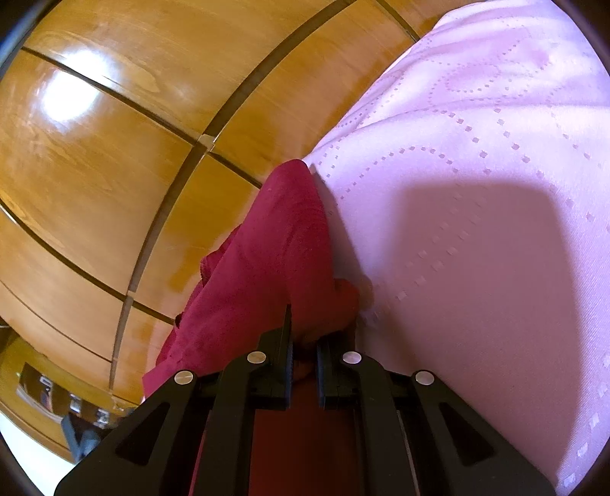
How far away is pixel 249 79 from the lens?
0.26 m

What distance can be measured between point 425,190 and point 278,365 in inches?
4.19

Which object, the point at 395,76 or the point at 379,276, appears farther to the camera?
the point at 395,76

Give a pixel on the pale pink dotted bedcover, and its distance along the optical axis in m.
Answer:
(477, 191), 0.083 m

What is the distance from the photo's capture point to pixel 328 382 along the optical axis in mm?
73

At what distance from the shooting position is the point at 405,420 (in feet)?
0.21

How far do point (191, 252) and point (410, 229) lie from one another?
380 mm

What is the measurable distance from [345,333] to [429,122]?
134 mm

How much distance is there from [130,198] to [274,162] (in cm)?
25.3

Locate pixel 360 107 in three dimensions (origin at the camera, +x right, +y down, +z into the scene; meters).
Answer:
(0.065, -0.177, 0.237)

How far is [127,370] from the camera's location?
0.56 metres

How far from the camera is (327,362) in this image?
8.1 cm

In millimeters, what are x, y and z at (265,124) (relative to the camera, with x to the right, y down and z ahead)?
(-59, -187, 298)

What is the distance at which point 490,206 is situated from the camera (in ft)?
0.25

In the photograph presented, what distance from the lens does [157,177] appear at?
30.4cm

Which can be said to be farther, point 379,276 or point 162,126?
point 162,126

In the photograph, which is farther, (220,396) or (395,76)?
(395,76)

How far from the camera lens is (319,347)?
3.54 inches
